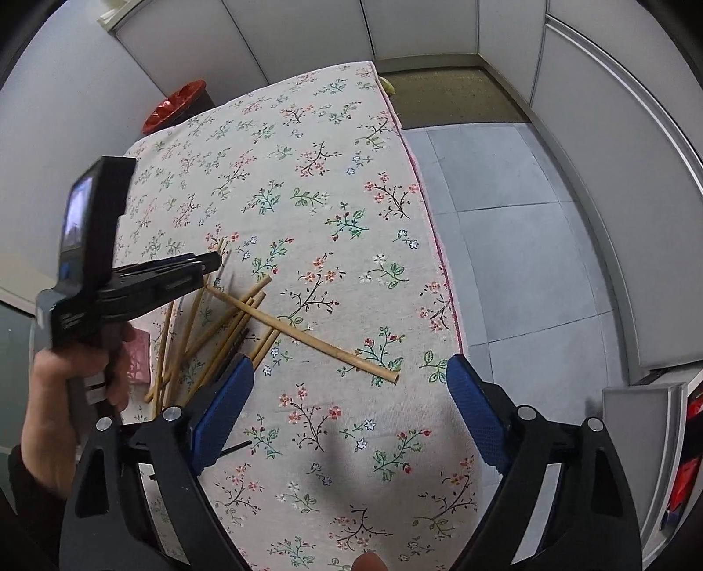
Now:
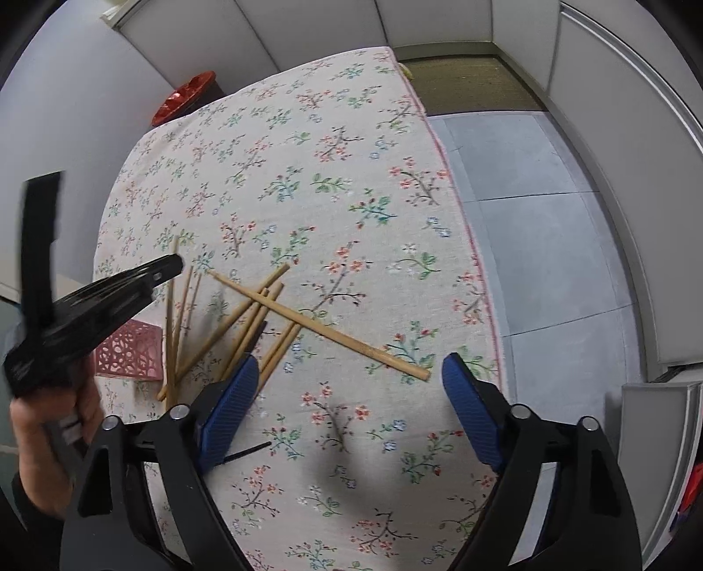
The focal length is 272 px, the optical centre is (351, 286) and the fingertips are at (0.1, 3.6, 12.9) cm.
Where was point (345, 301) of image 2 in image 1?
[320, 308]
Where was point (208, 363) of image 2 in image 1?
[192, 367]
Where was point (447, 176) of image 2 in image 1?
[419, 190]
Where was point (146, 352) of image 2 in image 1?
[134, 356]
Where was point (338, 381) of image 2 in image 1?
[313, 383]
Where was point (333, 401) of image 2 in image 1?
[308, 402]
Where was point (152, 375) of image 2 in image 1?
[139, 378]
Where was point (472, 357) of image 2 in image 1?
[439, 361]
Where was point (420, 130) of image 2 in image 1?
[396, 146]
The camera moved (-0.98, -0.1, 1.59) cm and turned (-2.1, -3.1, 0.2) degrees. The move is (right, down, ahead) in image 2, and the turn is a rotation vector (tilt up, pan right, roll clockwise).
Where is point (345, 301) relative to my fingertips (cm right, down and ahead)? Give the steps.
Match in image 1: (320, 308)
Lens distortion: too large to triangulate
Depth ≈ 21.6 cm
Right of the camera = (x − centre x) × depth / focal length = (345 − 351) × 21.6 / 272 = -0.5 cm
Down from the camera = (y − centre y) × depth / focal length = (301 − 286) × 21.6 / 272 = 1.2 cm
From the fingertips = (right, down, depth) − fingertips = (-0.5, 1.2, 21.6) − (0.1, 3.6, 12.9) = (-0.6, -2.4, 8.7) cm
Would the fingertips close on that exact spot? no
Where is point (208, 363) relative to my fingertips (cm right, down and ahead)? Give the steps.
Match in image 1: (192, 367)
Lens distortion: too large to triangulate
Depth ≈ 24.1 cm
Right of the camera ≈ -14.6 cm
Down from the camera ≈ 7.9 cm
From the fingertips = (right, down, depth) − fingertips = (-14.6, 7.9, 24.1) − (0.1, 3.6, 12.9) = (-14.7, 4.3, 11.2) cm
Would the fingertips close on that exact spot? no
